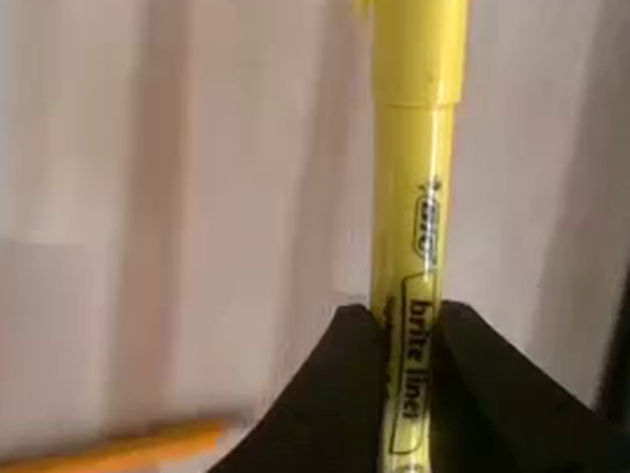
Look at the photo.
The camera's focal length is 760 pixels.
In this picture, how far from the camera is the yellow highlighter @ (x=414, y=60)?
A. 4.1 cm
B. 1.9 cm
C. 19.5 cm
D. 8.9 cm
D
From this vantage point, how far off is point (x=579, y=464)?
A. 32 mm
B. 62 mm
B
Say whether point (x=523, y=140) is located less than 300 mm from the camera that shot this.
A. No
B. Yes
B
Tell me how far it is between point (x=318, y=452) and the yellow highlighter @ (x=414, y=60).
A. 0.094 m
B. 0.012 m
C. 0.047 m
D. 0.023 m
C
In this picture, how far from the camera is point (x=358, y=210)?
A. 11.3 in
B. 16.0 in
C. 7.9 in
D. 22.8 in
C
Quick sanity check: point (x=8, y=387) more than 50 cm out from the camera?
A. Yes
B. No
B
